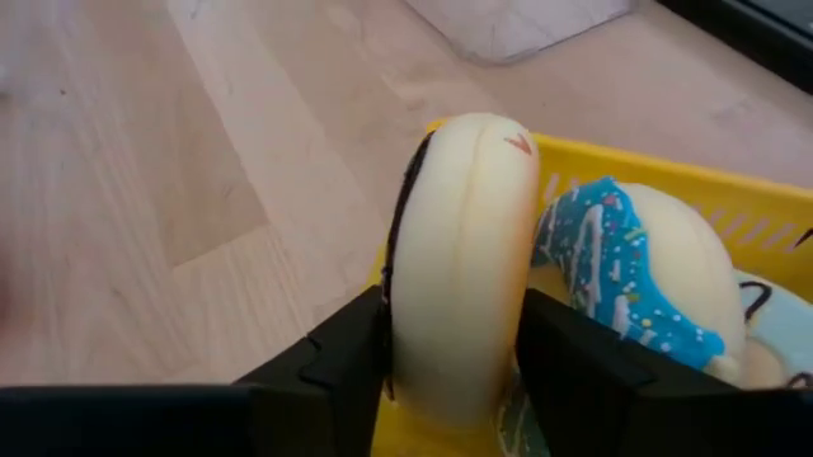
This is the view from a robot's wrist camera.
Exercise: find the lateral displacement from the fingertips to the blue-iced donut at 635,274. [mm] Tell me briefly. -> Close to 36 mm right.
What is the distance that the fingertips are from the pale donut at 460,259 (mm)? Tell me briefly. -> About 37 mm straight-line.
Find the gripper-frame vertical offset from the pointing axis to the blue-iced donut at 635,274. [mm] Tell me briefly. -> About 18 mm up.
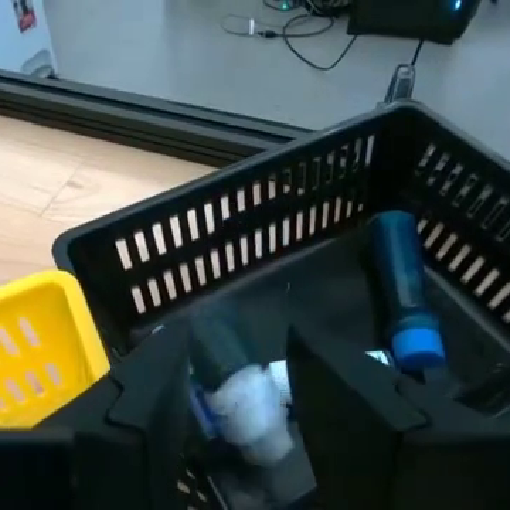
Exercise: find the lateral displacement from the fingertips to the blue tube at 400,289. [mm] Tell me briefly. -> Close to 69 mm right.
What is the distance that the fingertips are from the black basket at 332,225 (mm)? Tell me briefly. -> About 115 mm straight-line.
